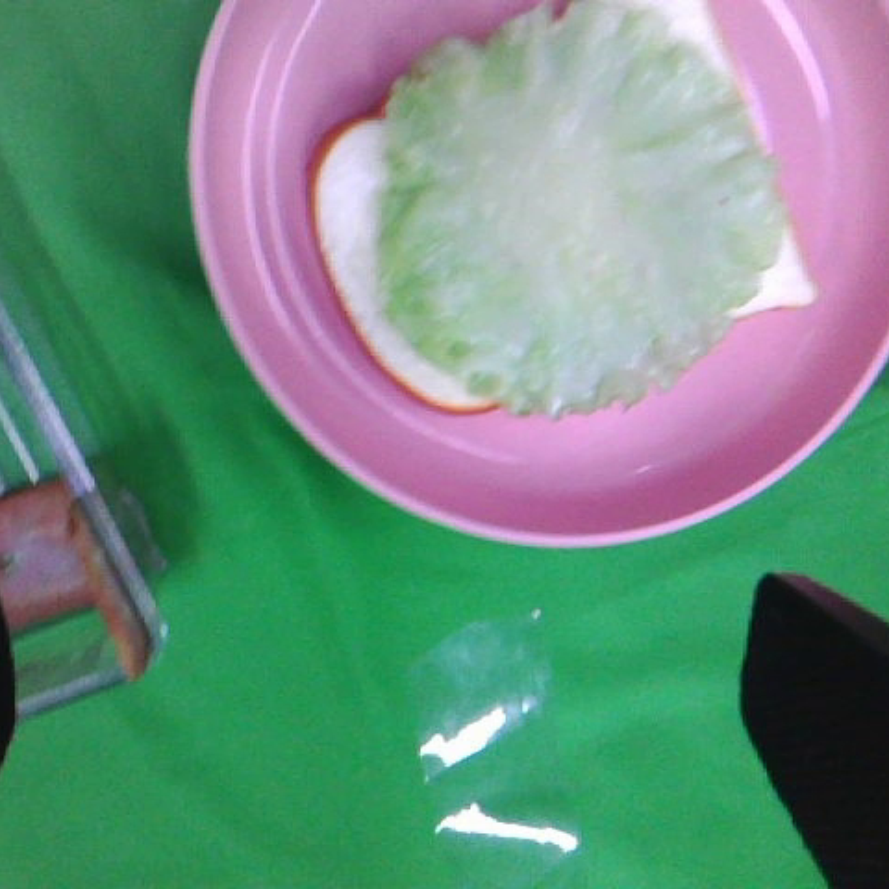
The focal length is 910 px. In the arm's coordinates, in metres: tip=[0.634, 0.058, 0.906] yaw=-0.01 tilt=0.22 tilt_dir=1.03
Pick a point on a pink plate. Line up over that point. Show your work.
Pink plate: at (836, 78)
Where the gripper would land: (314, 432)
Offset right in the image ≈ 0.152 m
Offset up in the image ≈ 0.102 m
Image right, in the arm's axes = (cos(yaw), sin(yaw)) = (cos(-0.01), sin(-0.01)) = (1.000, -0.010)
Image up, in the arm's axes = (-sin(yaw), cos(yaw)) = (0.010, 1.000)
Move = offset right · image right + offset up · image up = 0.152 · (1.000, -0.010) + 0.102 · (0.010, 1.000) = (0.153, 0.100) m
Target = tip + move = (0.634, 0.058) + (0.153, 0.100) = (0.787, 0.158) m
Length of the move = √(0.153² + 0.100²) = 0.183 m
Lined up before the move (within 0.02 m)? 0.183 ≥ 0.02, so no
